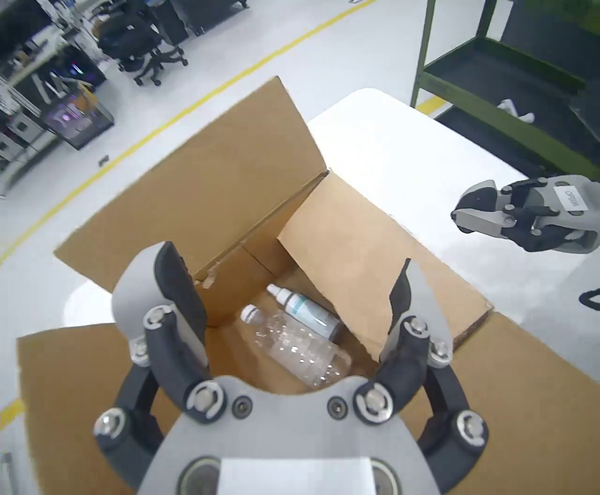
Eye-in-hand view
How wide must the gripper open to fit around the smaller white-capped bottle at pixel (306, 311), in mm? 38mm.
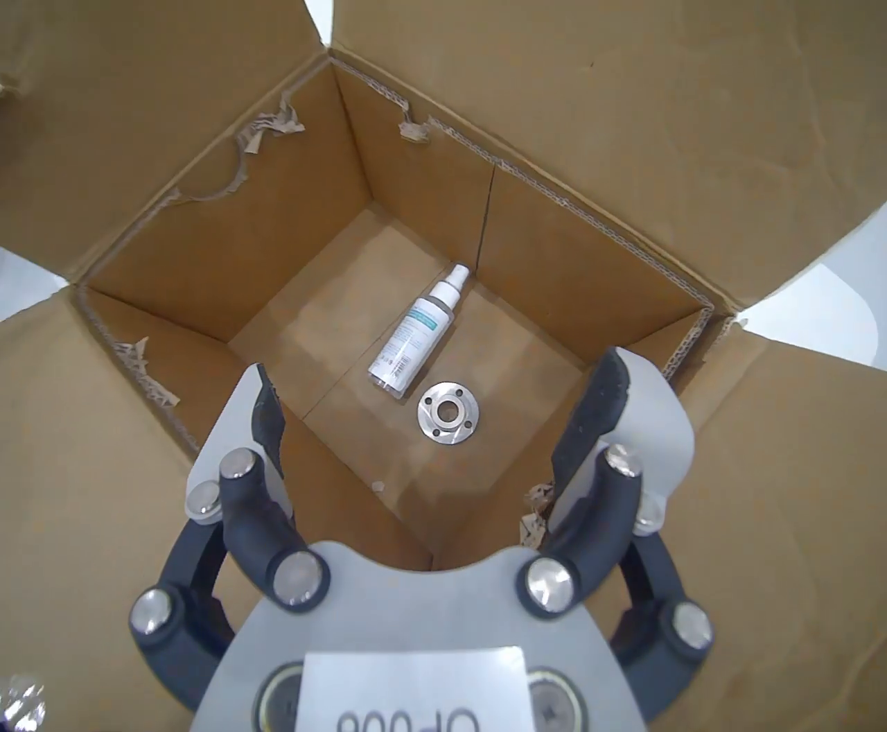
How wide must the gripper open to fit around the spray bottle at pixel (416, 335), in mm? 39mm.
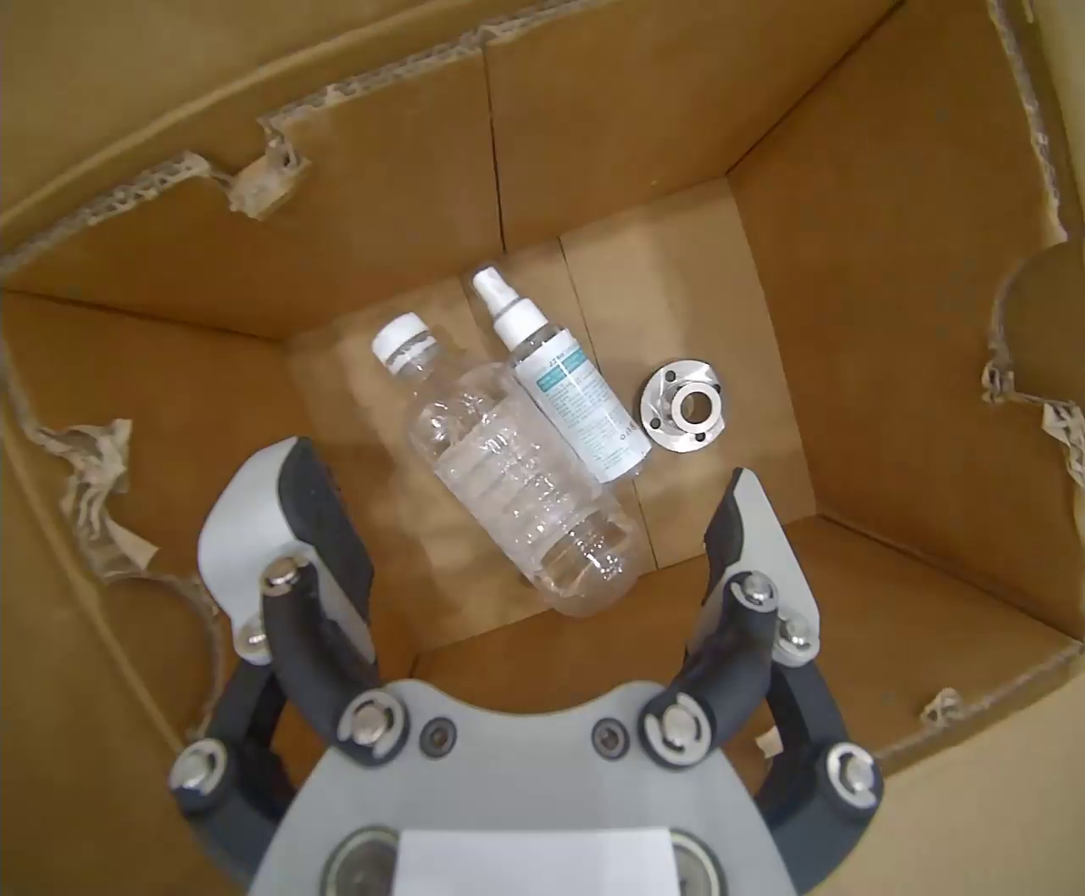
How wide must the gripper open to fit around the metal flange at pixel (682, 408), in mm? 49mm.
